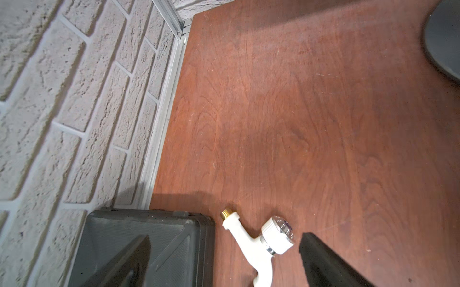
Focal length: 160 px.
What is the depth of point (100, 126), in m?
0.305
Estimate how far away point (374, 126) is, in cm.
22.2
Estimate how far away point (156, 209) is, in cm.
29.8
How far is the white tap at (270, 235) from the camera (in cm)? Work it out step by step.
Real size ≈ 6.9 cm
Edges: (242, 251), (290, 226)
Apparent size = √((290 − 242)² + (251 − 226)²) = 54 px
Distance from the camera = focal length × real size ÷ apparent size = 160 × 6.9 ÷ 54 = 20.4 cm
